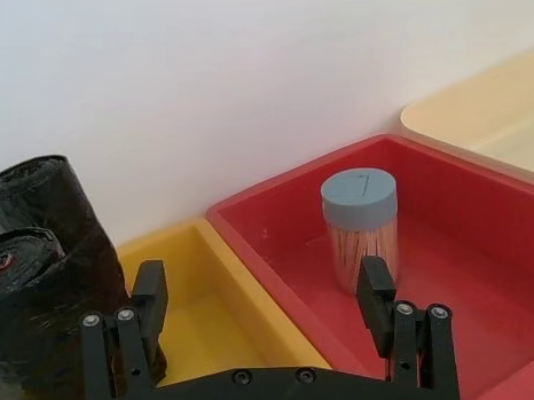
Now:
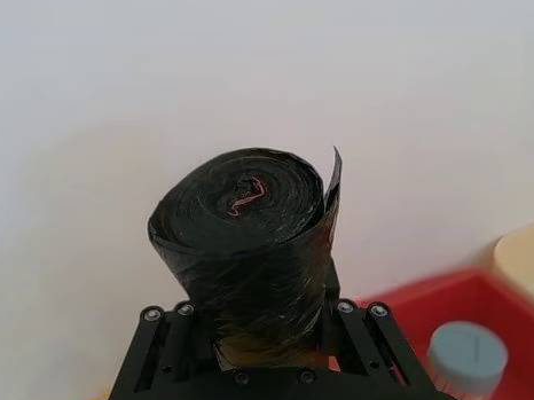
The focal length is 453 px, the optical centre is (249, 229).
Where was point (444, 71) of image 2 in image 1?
out of view
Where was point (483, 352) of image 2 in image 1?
[372, 185]
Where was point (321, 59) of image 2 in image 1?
out of view
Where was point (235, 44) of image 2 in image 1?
out of view
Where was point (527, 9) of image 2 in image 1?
out of view
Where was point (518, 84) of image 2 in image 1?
out of view
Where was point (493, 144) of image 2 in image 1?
out of view
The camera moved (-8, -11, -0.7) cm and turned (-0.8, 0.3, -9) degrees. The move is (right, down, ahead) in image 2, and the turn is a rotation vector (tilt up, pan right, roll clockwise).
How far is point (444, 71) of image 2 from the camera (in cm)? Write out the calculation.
Match in image 1: out of view, so can't triangulate
Depth by eye ~ 31.4 cm
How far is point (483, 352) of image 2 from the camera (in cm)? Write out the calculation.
Match in image 1: (372, 185)
Lens distortion: small
With the camera's turn undone = (372, 185) rotated by (0.8, -0.3, 9) degrees = (375, 198)
Shift in y = 198 - 352 = -154 px
Pixels from centre = 198 - 229 = -31 px
Depth = (focal length * move down - pixels from centre * move ahead) / shift = (453 * (-11) - (-31) * (-0.7)) / (-154) = (-4983 - 21.7) / (-154) = -5004.7 / (-154) = 32.5 cm
